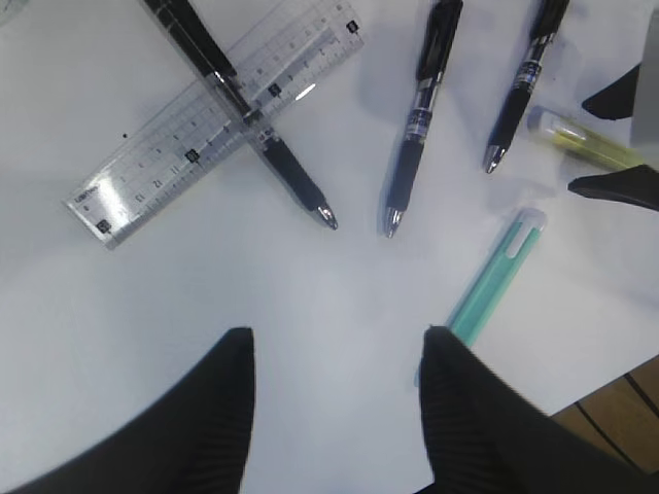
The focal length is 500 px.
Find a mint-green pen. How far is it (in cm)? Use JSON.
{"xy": [493, 278], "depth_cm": 30.0}
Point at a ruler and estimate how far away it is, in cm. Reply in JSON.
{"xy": [217, 118], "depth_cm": 23.8}
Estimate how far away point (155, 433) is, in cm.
7.6
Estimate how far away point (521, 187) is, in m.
0.315
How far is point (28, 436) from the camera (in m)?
0.219
